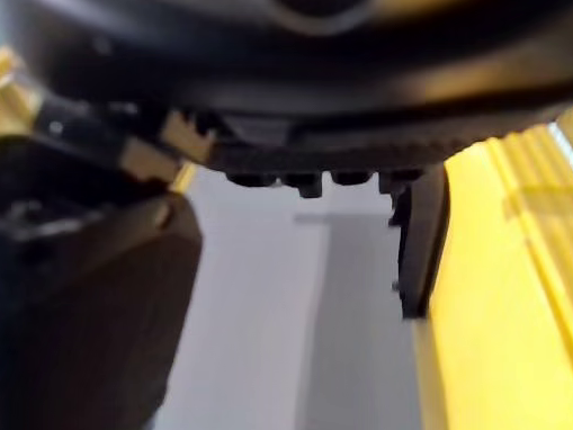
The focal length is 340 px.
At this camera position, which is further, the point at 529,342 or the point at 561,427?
the point at 529,342

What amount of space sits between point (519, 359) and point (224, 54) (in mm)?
246

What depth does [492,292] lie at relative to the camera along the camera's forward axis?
25.8 centimetres

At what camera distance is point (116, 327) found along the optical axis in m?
0.056

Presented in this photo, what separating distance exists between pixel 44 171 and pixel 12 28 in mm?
20

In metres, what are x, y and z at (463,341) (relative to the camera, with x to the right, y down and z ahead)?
(0.182, 0.131, 0.341)

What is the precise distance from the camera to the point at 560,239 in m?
0.157

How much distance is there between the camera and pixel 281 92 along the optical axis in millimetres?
52

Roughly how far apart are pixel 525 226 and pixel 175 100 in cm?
20.3

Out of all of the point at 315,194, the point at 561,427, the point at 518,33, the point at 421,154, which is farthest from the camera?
the point at 561,427

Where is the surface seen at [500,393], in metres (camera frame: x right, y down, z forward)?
(0.157, 0.131, 0.240)

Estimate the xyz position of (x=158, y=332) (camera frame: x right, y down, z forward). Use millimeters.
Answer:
(-25, 23, 64)

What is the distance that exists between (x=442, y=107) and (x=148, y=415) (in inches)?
3.12

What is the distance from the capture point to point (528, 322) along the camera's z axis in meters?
0.190

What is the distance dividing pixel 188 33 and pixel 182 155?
24 millimetres

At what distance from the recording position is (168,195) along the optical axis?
0.065m

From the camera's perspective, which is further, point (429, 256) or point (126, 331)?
point (429, 256)

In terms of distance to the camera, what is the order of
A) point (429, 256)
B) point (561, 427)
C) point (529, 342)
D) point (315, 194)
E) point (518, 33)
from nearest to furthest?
point (518, 33)
point (315, 194)
point (561, 427)
point (529, 342)
point (429, 256)

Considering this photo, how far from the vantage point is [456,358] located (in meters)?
0.366

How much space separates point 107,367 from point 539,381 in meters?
0.216

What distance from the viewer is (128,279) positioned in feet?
0.188

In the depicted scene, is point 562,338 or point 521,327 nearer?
point 562,338

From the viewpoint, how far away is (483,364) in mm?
283
